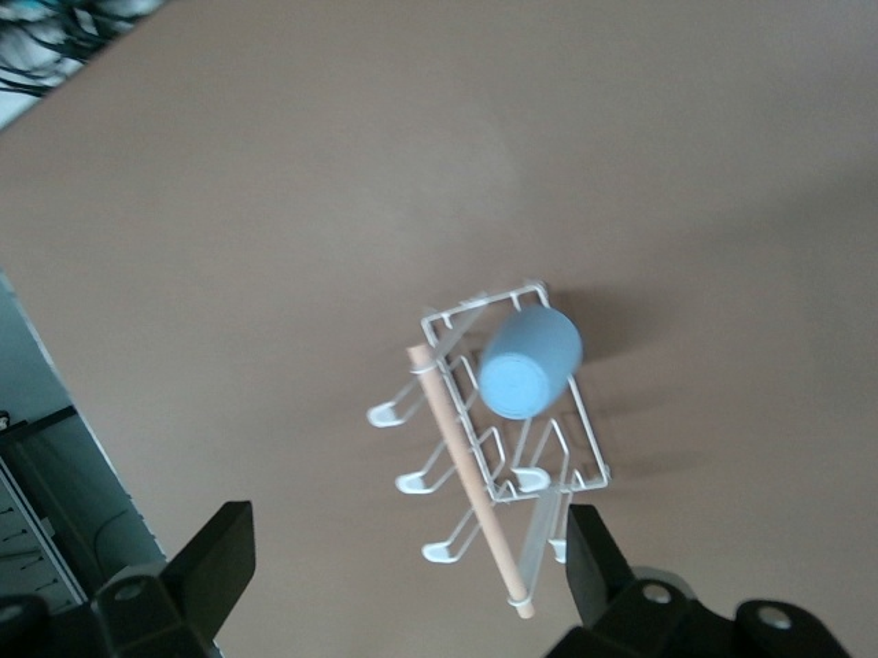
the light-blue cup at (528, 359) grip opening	67 mm
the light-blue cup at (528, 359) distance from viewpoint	384 mm
